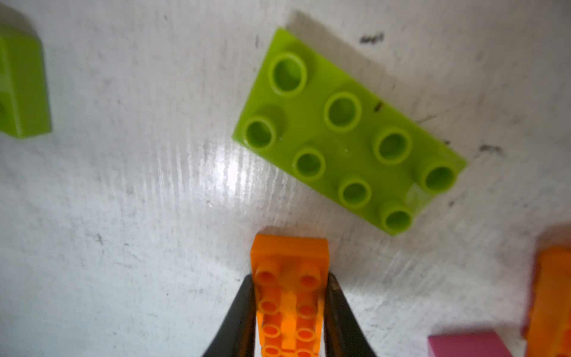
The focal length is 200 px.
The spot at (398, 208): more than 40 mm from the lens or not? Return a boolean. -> True
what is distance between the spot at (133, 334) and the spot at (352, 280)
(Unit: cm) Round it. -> 14 cm.
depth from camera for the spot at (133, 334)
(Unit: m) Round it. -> 0.13 m.
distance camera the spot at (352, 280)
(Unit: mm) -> 96 mm.
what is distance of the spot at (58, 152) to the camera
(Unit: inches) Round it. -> 3 in.
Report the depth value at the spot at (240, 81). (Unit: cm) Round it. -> 6 cm.
